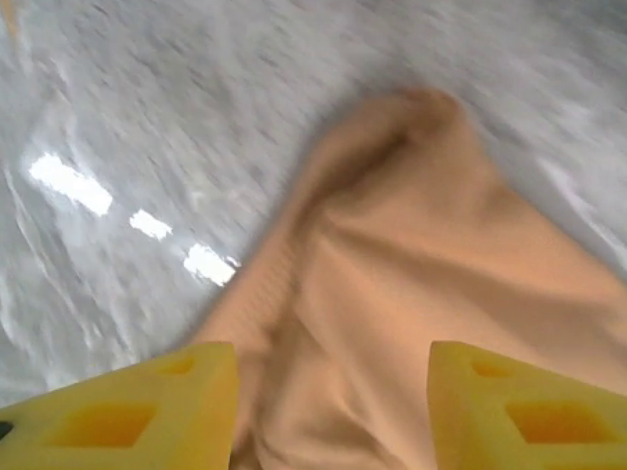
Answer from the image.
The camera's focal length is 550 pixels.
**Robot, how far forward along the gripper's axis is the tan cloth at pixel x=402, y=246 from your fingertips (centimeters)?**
4.5 centimeters ahead.

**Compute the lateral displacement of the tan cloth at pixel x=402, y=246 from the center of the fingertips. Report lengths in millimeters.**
Just about 18 millimeters right.

